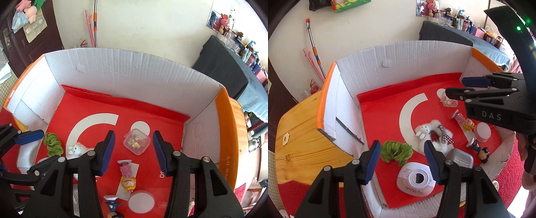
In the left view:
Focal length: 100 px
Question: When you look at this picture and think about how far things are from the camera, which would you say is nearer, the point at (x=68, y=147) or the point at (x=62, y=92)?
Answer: the point at (x=68, y=147)

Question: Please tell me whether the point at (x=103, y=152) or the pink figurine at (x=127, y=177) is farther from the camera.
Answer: the pink figurine at (x=127, y=177)

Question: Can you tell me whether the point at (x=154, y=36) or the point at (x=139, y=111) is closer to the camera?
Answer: the point at (x=139, y=111)

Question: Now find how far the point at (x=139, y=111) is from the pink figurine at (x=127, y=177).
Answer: 123 millimeters

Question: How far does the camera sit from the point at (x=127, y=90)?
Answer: 180 millimeters

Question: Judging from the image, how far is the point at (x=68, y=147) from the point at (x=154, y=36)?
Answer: 1134 millimeters

